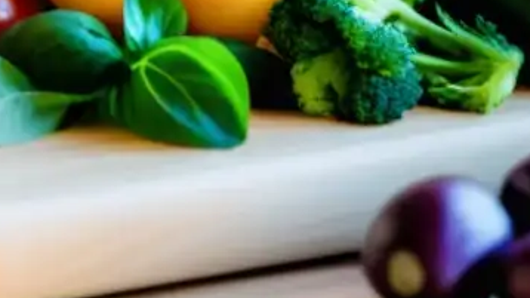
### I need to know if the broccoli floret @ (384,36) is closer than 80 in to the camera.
Yes.

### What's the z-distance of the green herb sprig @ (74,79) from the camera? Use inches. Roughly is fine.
32 in.

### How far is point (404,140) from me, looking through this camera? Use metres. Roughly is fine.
0.78 m.

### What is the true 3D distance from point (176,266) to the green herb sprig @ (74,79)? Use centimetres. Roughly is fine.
8 cm.

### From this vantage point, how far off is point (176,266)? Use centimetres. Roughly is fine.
74 cm.

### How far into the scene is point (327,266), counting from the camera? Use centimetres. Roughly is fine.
76 cm.

